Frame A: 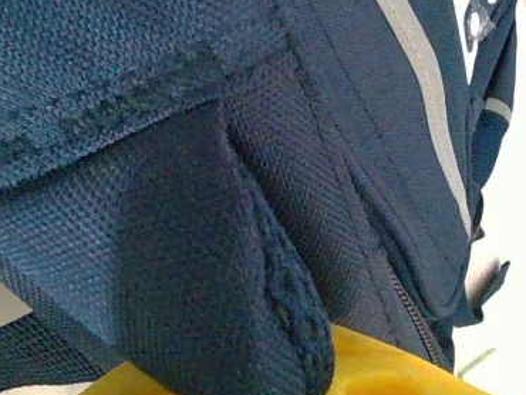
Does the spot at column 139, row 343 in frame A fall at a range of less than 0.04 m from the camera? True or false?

False.

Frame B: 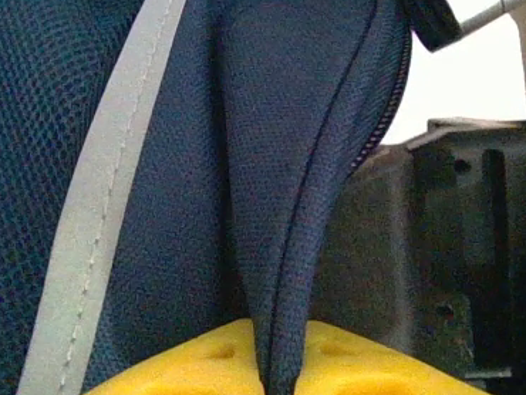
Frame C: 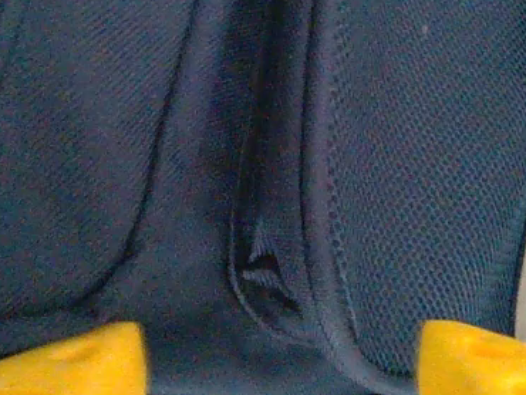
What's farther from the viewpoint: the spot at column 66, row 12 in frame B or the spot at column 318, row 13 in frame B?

The spot at column 66, row 12 in frame B.

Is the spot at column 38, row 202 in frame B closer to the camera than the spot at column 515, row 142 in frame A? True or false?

True.

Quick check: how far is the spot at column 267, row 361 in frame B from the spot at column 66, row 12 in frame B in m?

0.100 m.

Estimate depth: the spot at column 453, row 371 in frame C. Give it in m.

0.079 m.

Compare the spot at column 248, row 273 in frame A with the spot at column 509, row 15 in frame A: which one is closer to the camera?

The spot at column 248, row 273 in frame A.

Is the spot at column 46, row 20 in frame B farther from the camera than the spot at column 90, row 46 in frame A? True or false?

True.

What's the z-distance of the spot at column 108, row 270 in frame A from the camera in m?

0.069 m.

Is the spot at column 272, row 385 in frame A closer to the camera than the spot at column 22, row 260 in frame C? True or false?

True.

